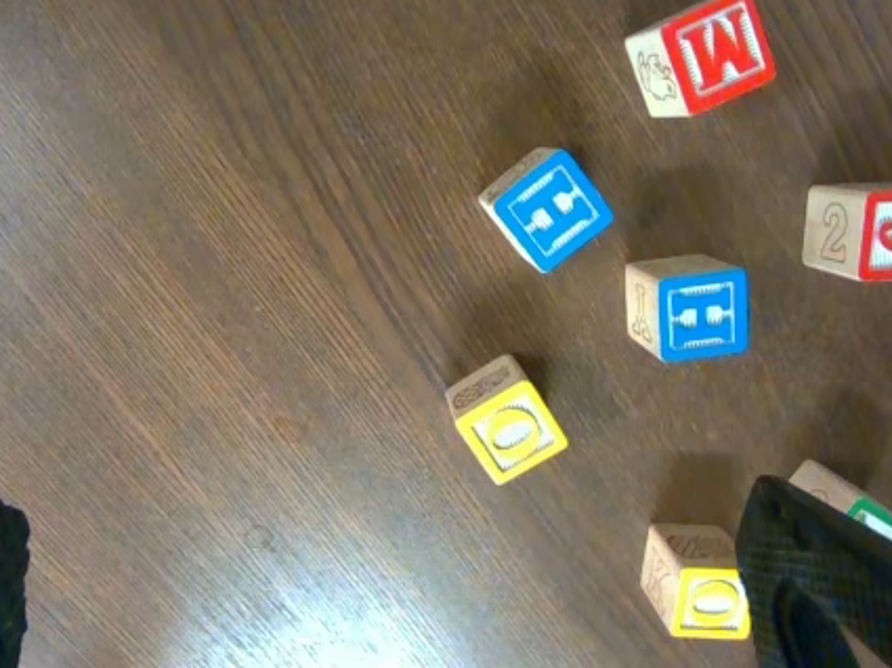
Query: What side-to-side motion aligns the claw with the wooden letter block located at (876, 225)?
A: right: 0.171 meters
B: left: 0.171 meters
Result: A
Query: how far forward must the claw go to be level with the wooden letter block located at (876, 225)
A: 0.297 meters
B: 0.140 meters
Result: B
